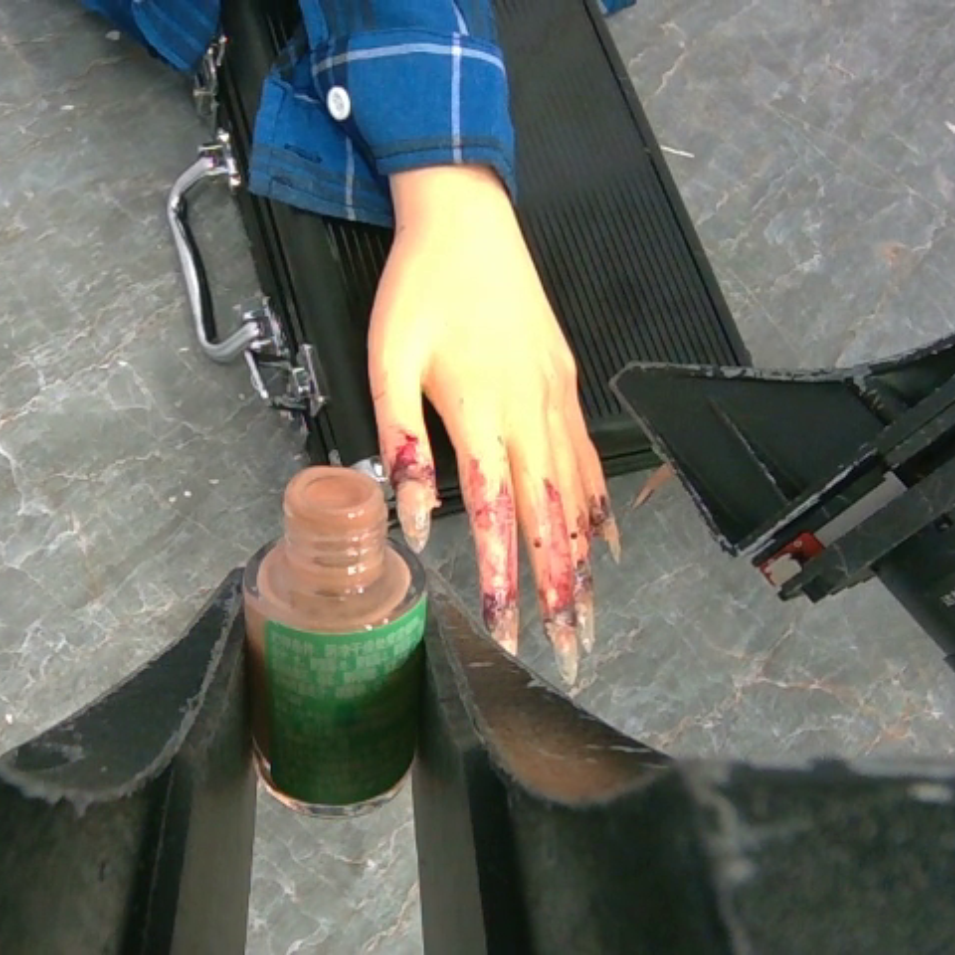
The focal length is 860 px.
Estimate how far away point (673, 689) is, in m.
0.408
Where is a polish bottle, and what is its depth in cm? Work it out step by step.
Location: (333, 585)
Endpoints: (247, 641), (420, 641)
Apparent size = 420 − 247 = 173 px
Real size ≈ 2.2 cm
Distance = focal length × real size ÷ apparent size = 860 × 2.2 ÷ 173 = 10.9 cm
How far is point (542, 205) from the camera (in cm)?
39.7
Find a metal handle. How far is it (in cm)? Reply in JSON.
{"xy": [215, 164], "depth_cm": 42.6}
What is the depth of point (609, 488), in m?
0.435
